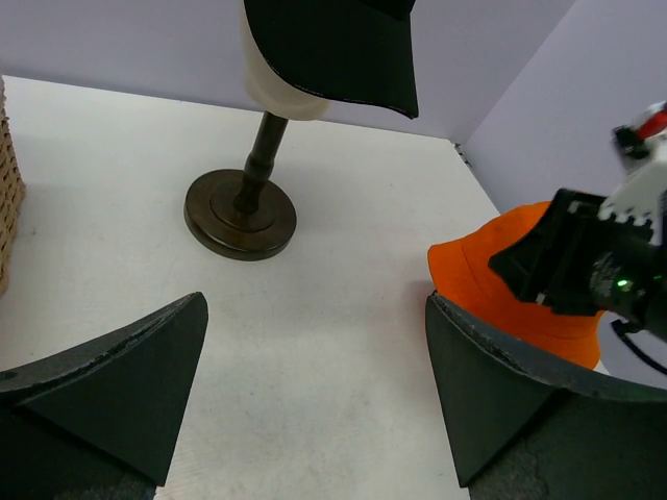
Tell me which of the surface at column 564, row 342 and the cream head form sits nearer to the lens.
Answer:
the cream head form
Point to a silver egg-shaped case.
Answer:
not in the image
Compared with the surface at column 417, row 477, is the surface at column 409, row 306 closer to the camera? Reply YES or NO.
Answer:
NO
